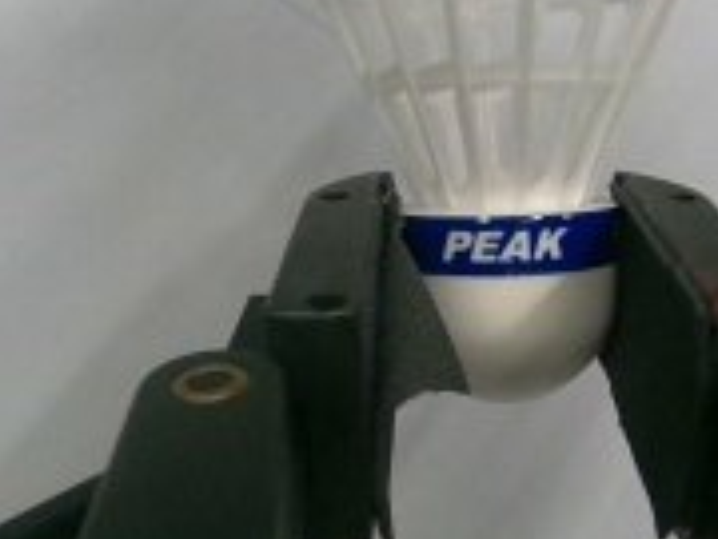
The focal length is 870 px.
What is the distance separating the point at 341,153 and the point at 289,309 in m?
0.075

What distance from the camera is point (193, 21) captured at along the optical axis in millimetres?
154

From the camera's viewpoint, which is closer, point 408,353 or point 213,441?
point 213,441

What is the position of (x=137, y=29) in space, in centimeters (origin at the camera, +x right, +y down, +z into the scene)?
(-3.7, -4.0, 15.3)

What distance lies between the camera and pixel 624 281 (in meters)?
0.092

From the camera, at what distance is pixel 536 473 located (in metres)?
0.140

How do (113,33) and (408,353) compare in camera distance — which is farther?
(113,33)

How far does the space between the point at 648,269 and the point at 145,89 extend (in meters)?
0.096

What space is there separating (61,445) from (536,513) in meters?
0.075

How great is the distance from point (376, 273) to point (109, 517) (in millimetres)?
36

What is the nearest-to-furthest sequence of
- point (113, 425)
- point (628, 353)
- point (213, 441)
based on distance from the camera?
point (213, 441)
point (628, 353)
point (113, 425)

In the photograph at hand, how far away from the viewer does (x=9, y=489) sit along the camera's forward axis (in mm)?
134

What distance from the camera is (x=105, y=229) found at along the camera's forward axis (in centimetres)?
14.4

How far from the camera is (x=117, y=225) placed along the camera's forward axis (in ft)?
0.474

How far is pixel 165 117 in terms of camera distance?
149 mm

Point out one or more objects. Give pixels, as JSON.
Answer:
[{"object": "white shuttlecock", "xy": [516, 45]}]

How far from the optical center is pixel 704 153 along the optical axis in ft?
0.509

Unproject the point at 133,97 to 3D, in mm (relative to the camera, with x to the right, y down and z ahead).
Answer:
(-37, -28, 150)
